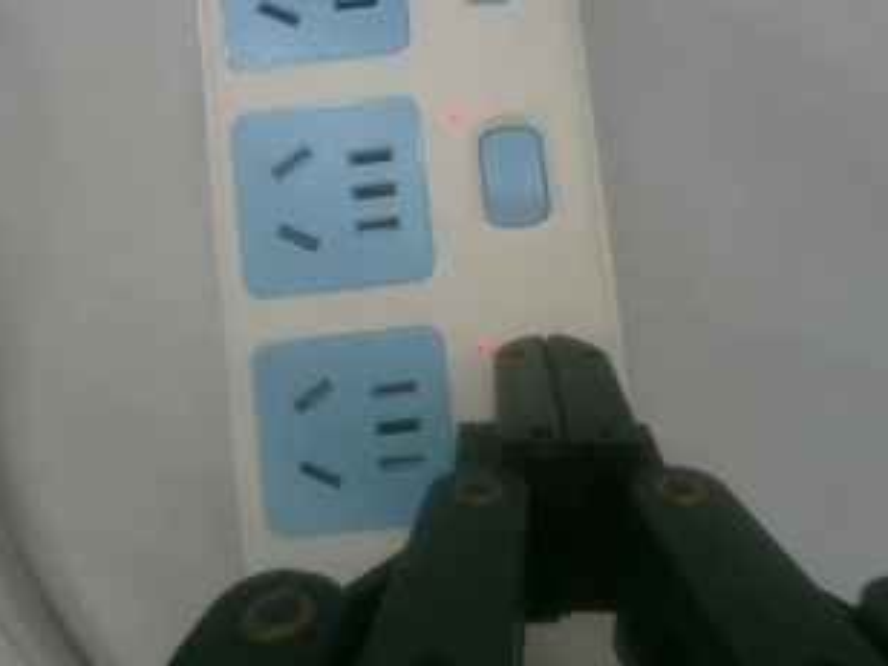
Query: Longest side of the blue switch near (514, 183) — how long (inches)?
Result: Around 0.7 inches, longest side.
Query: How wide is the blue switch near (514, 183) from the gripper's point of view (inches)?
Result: 0.4 inches
